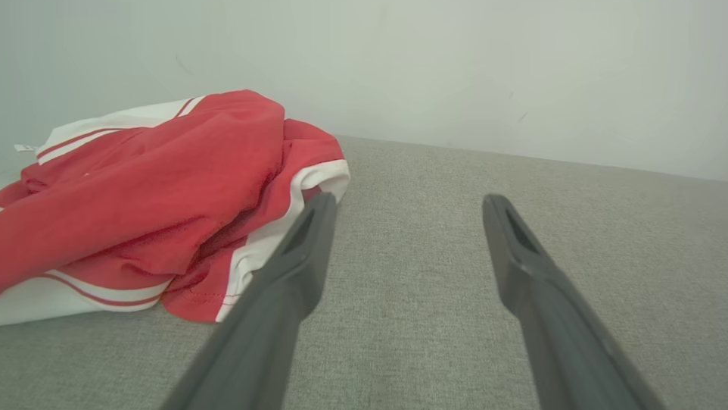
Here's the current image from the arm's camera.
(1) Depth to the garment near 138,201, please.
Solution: 20.6cm.
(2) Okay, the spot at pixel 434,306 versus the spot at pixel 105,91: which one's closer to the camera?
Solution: The spot at pixel 434,306.
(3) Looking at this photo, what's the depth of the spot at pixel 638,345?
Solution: 23.7cm.
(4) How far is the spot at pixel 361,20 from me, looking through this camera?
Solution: 55.2cm.
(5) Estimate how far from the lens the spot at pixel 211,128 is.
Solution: 25.6cm.
